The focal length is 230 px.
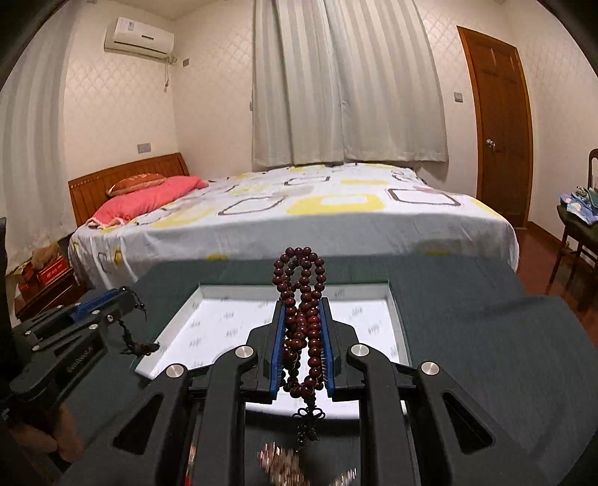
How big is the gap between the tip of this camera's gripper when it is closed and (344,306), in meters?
0.22

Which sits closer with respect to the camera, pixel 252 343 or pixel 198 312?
pixel 252 343

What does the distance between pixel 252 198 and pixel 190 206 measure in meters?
0.33

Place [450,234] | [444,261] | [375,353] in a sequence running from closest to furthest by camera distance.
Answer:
1. [375,353]
2. [444,261]
3. [450,234]

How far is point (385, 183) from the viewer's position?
86.4cm

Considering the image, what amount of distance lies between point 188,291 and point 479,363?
1.690ft

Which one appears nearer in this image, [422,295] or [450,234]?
[422,295]

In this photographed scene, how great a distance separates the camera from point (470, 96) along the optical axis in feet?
4.11

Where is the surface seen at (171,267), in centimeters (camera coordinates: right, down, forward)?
(-37.0, 4.6, 57.3)

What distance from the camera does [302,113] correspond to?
1.60 meters

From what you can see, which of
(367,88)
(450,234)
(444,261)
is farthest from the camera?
(367,88)

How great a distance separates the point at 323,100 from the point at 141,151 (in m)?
1.63

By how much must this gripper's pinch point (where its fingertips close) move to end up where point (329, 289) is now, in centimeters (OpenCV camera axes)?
(3.9, 2.1, 21.3)

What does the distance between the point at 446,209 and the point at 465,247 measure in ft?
0.35

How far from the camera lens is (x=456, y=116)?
4.508 feet

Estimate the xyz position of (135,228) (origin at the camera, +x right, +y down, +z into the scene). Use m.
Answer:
(-0.681, -0.093, 0.756)

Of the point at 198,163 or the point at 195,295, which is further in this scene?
the point at 198,163

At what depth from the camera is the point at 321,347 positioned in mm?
95

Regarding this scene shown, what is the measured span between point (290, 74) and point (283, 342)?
6.533 feet

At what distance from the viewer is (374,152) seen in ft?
5.33

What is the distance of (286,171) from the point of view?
5.386 ft

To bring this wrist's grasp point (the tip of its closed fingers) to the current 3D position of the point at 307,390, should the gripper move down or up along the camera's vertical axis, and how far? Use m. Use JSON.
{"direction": "down", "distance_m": 0.027}

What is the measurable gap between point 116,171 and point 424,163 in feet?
8.14

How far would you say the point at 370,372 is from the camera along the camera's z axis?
0.07 m

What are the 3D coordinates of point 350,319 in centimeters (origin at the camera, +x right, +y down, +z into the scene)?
(6.7, 9.5, 30.7)

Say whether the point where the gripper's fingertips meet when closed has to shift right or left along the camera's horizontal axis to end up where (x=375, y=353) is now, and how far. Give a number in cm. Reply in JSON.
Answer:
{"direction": "right", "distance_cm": 2.6}

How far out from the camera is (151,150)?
1.65 meters
